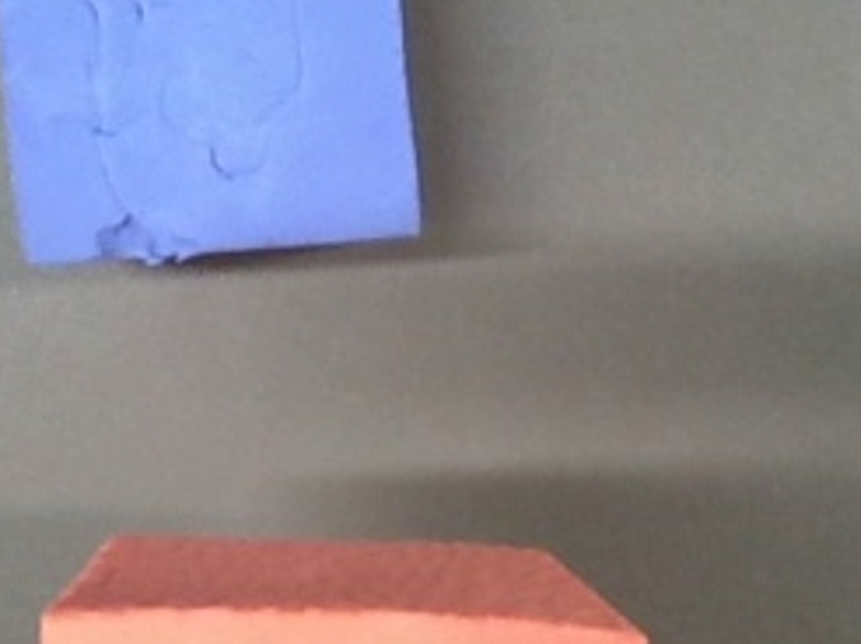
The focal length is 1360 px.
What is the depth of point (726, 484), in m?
0.277
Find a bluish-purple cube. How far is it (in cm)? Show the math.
Position in the image: (197, 8)
Opposite edges: (0, 76), (401, 38)
Span in the image = √((401 - 0)² + (76 - 38)²) = 403 px
True span ≈ 6.0 cm
Depth = focal length × true span / span in the image = 1360 × 6.0 / 403 = 20.2 cm
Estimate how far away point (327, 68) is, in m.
0.204
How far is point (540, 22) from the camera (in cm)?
26.3
